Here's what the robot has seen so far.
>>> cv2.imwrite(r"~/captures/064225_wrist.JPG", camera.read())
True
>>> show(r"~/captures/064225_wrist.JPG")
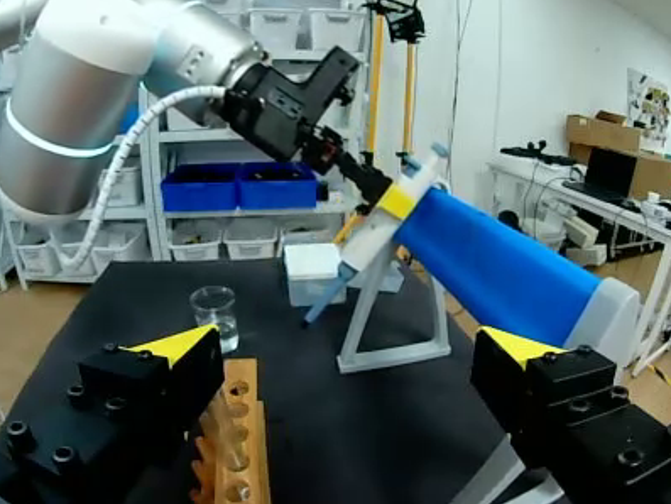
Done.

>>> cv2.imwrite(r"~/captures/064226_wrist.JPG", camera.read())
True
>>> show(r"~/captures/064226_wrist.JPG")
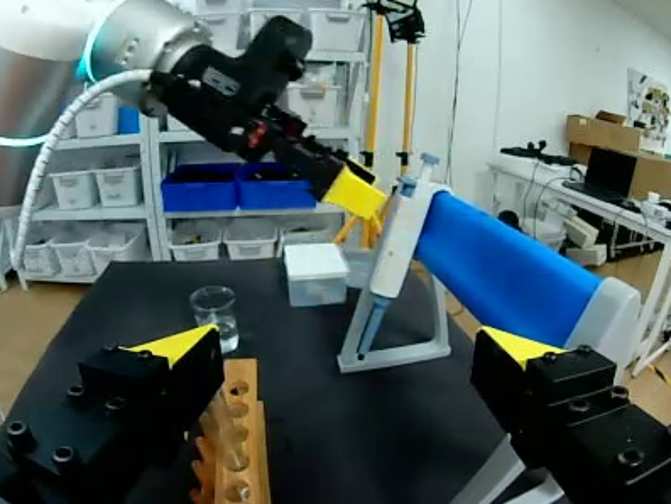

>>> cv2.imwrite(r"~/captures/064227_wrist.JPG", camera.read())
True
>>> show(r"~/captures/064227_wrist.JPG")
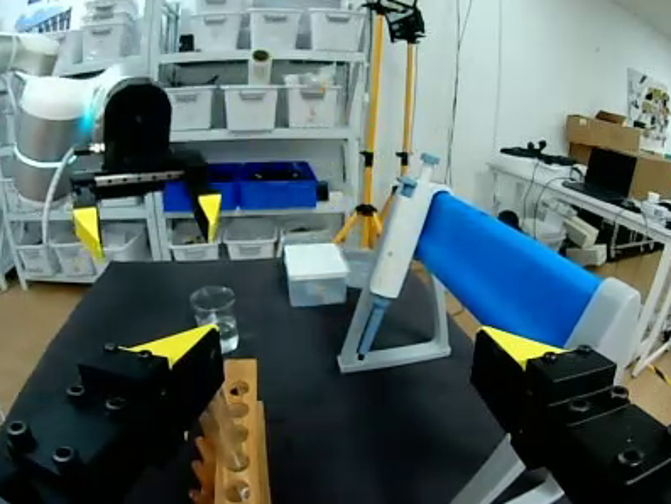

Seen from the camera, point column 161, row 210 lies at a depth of 180 centimetres.
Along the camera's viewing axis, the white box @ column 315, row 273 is 61 centimetres out.
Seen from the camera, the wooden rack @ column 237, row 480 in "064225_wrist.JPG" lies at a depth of 23 centimetres.
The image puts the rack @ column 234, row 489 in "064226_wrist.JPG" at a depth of 22 centimetres.
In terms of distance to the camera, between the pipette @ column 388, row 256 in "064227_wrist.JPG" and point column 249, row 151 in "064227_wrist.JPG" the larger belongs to point column 249, row 151 in "064227_wrist.JPG".
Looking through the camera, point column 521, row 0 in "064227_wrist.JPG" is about 215 centimetres away.
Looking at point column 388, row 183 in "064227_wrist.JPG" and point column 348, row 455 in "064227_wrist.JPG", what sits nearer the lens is point column 348, row 455 in "064227_wrist.JPG".
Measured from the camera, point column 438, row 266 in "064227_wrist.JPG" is 30 centimetres away.
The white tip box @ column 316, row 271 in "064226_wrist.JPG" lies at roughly 62 centimetres from the camera.
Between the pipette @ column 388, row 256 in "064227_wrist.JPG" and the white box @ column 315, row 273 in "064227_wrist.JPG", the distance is 29 centimetres.
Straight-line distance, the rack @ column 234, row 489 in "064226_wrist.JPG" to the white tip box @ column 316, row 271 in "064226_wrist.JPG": 42 centimetres.
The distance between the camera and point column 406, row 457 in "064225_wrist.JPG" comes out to 34 centimetres.
